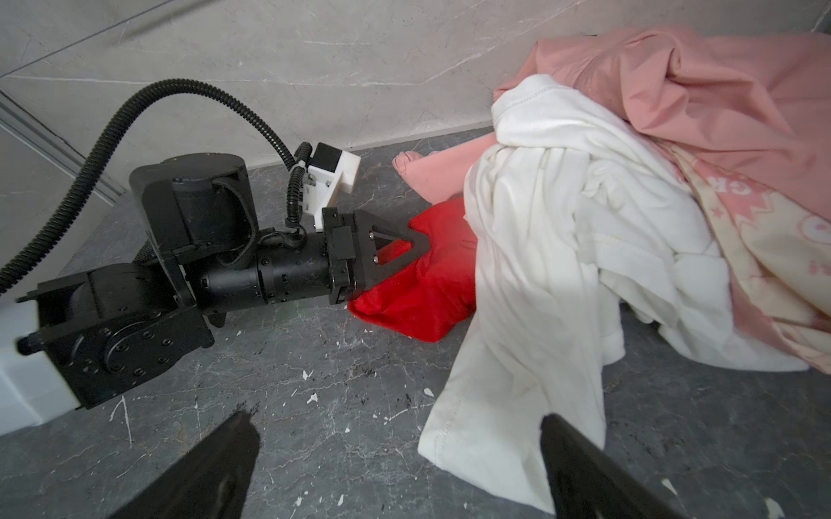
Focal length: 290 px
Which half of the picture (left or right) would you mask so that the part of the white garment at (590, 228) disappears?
Right.
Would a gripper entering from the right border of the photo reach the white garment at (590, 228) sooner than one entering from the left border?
Yes.
